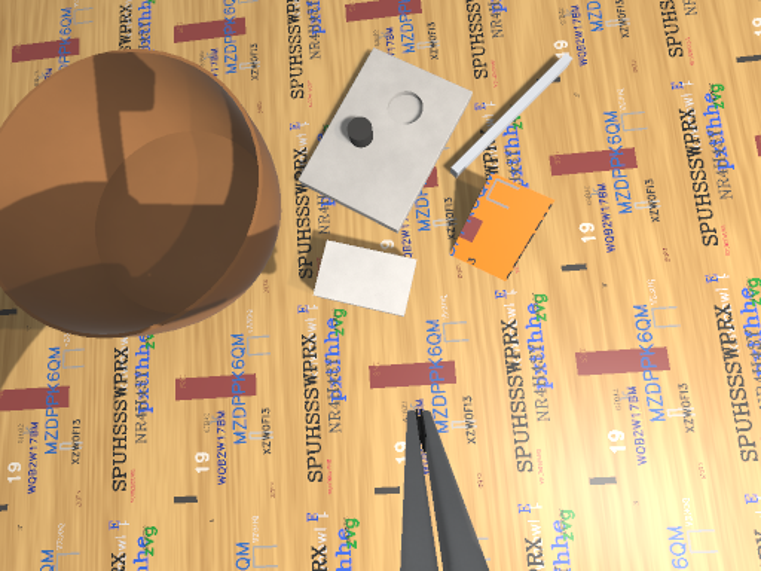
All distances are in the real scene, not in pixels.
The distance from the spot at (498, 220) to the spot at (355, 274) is 5.8 in.
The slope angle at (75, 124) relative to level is 82°.
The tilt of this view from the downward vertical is 8°.
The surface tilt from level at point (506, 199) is 29°.
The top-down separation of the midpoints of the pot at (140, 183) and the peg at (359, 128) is 8.3 in.
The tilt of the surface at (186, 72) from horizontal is 88°.
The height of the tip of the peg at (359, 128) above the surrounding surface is 0.6 in.
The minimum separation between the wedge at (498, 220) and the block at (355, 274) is 1.4 in.
